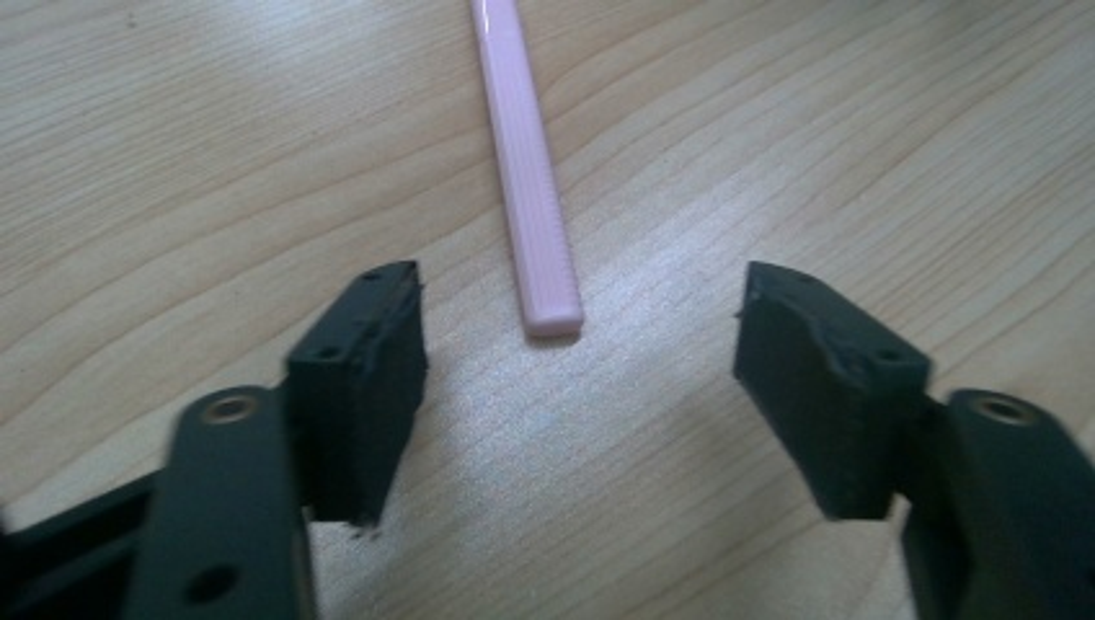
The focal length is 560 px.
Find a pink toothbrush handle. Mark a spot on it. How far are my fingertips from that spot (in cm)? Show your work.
Where the fingertips would meet: at (598, 342), depth ≈ 11.2 cm
Pink toothbrush handle: at (553, 313), depth ≈ 11.6 cm
Forward = object depth − fingertip depth = 11.6 − 11.2 = 0.4 cm
Right of the fingertips ≈ -0.9 cm
Down from the fingertips ≈ -0.6 cm
Total distance = √(forward² + right² + down²) = √(0.4² + (-0.9)² + (-0.6)²) = 1.2 cm
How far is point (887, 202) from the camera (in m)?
0.140
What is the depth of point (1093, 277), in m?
0.133
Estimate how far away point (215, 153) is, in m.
0.137
